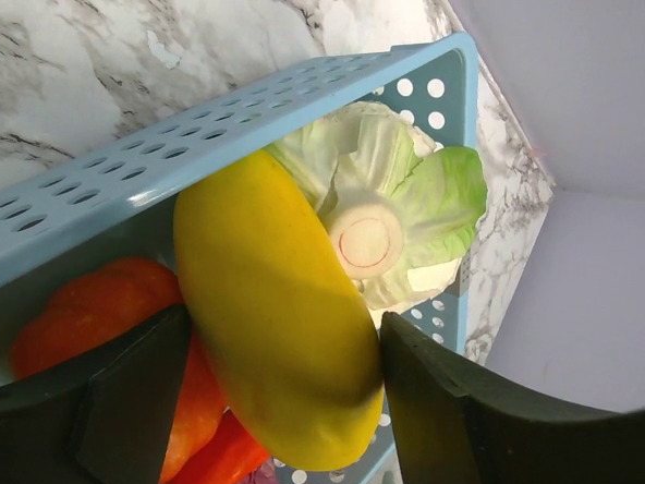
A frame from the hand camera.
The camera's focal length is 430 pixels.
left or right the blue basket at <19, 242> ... left
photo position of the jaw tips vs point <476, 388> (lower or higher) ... higher
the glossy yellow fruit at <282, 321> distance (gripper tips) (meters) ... 0.030
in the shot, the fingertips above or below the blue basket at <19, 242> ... below
